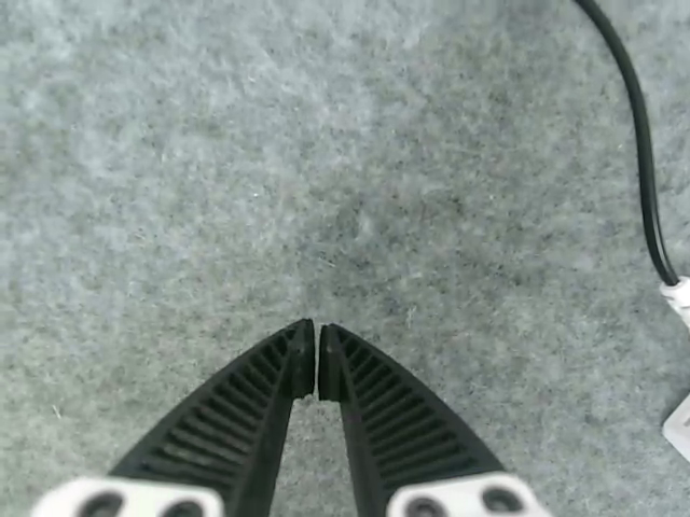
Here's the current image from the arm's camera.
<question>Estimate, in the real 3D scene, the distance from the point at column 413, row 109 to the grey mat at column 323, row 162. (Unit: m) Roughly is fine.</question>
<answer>approximately 0.03 m</answer>
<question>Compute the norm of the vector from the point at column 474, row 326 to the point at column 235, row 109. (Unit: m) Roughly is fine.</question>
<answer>approximately 0.10 m</answer>
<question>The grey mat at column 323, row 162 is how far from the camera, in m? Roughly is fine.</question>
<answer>approximately 0.14 m</answer>
